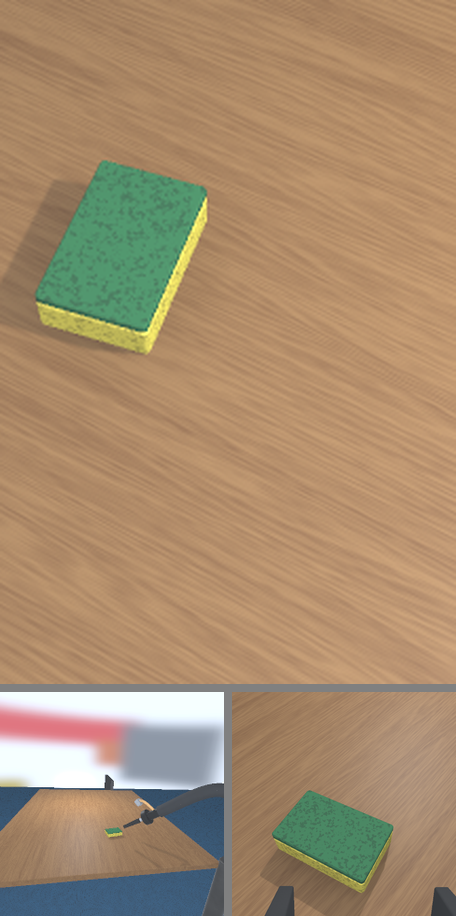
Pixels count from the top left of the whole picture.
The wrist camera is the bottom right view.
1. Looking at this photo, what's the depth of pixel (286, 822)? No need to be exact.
The distance from the camera to pixel (286, 822) is 25 cm.
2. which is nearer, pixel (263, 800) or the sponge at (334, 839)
Of pixel (263, 800) and the sponge at (334, 839), the shallower in depth is the sponge at (334, 839).
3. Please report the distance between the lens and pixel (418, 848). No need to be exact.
The depth of pixel (418, 848) is 26 cm.
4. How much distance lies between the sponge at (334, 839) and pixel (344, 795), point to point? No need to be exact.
A straight line from the sponge at (334, 839) to pixel (344, 795) would be 8 cm long.
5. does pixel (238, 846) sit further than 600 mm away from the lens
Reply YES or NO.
NO
